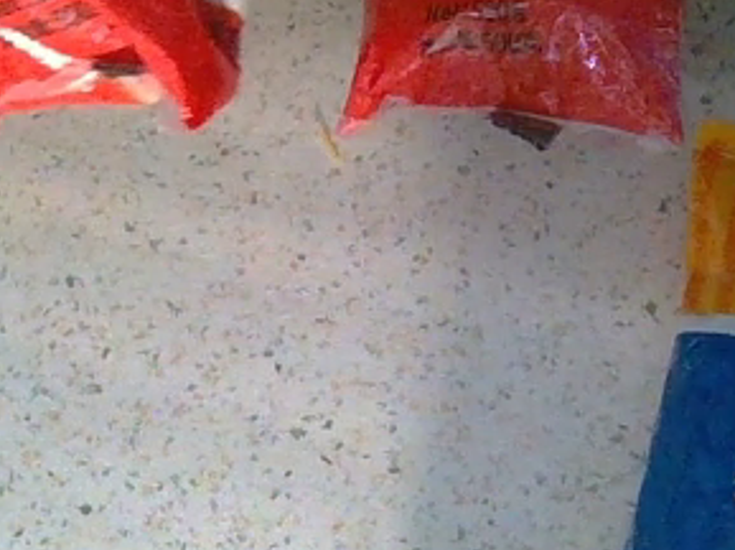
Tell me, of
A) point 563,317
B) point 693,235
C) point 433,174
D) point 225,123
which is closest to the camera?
point 693,235

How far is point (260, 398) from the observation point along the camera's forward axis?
0.311m

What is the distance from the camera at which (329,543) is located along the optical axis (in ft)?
0.965

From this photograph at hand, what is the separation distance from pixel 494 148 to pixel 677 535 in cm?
13.0

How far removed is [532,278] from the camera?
298 millimetres

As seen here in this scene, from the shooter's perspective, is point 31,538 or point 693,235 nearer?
point 693,235

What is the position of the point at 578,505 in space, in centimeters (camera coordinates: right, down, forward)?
(5.8, 6.3, 27.8)

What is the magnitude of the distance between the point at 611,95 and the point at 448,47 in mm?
39

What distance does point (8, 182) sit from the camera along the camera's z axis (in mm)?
359

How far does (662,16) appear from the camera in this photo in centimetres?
21.3

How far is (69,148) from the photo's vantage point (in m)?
0.356

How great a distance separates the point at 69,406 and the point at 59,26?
0.146 metres

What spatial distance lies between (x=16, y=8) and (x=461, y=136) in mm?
145

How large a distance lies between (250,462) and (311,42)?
14.1 centimetres

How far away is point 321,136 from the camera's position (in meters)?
0.330

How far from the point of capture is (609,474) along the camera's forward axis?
0.910ft

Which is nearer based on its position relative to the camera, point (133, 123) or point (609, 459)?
point (609, 459)

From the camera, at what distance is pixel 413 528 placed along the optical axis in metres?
0.289

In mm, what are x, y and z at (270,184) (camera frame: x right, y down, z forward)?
(-32, -30, 330)

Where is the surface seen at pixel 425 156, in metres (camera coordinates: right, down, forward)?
(0.019, -0.038, 0.317)

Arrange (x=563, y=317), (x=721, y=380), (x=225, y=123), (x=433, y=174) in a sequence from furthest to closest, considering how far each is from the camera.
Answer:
(x=225, y=123), (x=433, y=174), (x=563, y=317), (x=721, y=380)

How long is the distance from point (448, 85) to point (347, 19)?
0.119m

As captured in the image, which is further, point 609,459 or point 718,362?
point 609,459
